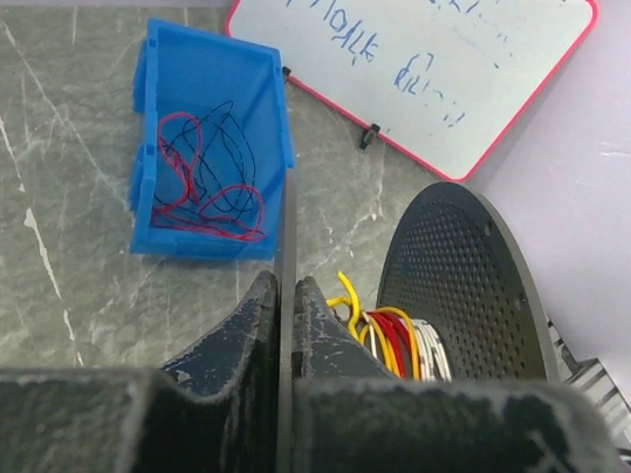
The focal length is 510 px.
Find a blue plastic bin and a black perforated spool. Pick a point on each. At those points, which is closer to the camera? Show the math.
Blue plastic bin: pixel (208, 75), depth ≈ 60.4 cm
Black perforated spool: pixel (457, 276), depth ≈ 17.1 cm
Depths: 17.1 < 60.4
Closer: black perforated spool
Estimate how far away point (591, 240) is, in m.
0.730
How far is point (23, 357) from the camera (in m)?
0.443
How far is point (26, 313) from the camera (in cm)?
46.0
